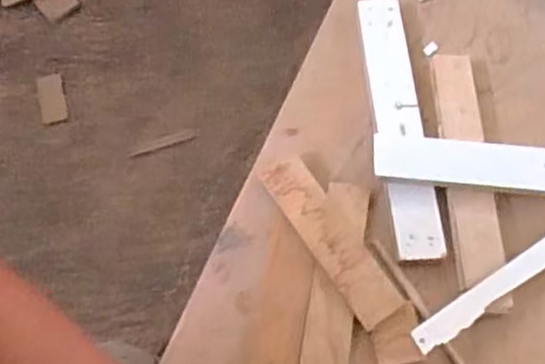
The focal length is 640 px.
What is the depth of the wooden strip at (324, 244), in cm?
61.7
